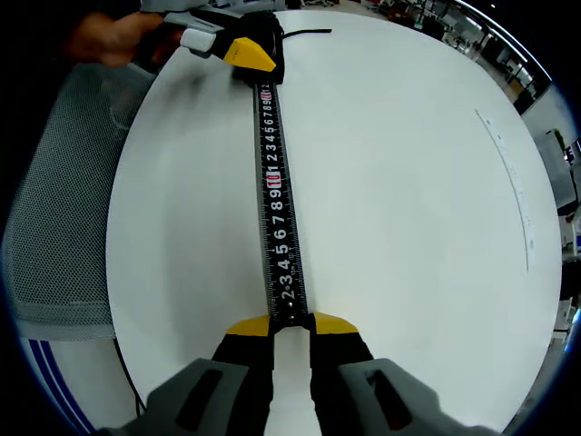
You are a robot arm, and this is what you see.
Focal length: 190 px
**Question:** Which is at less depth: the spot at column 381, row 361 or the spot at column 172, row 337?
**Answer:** the spot at column 381, row 361

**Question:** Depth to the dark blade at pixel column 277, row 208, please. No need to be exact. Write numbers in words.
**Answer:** thirteen centimetres

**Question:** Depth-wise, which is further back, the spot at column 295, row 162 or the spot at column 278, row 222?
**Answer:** the spot at column 295, row 162

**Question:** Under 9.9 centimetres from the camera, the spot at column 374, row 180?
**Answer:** no

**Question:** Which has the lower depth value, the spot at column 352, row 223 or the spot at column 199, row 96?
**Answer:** the spot at column 352, row 223

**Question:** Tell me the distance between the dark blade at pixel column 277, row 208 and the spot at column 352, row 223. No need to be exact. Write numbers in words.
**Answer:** six centimetres

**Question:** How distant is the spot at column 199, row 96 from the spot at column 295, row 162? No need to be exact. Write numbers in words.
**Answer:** sixteen centimetres

